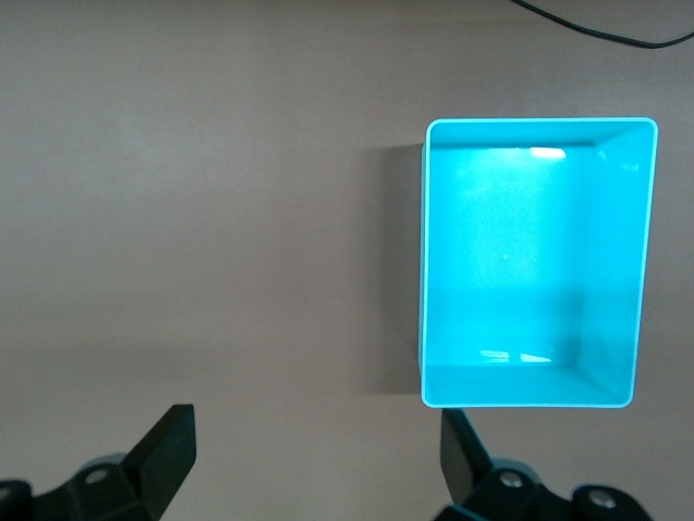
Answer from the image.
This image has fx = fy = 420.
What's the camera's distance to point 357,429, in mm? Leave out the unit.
602
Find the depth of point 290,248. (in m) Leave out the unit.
0.564
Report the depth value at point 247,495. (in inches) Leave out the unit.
24.6
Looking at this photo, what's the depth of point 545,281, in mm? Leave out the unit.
562
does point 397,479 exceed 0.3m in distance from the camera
yes
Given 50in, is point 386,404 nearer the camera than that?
yes
